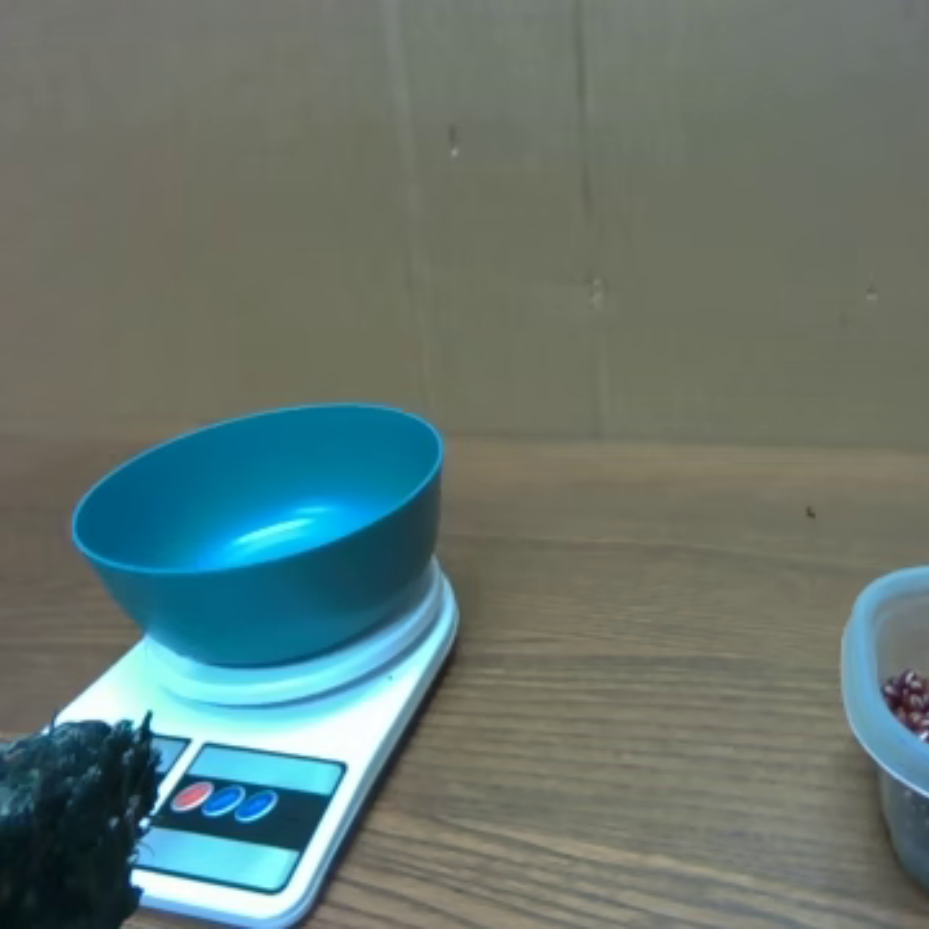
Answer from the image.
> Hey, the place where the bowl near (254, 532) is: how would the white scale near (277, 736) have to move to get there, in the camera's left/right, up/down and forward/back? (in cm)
left 5.0 cm, up 7.4 cm, forward 11.1 cm
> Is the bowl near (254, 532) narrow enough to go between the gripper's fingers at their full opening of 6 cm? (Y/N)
N
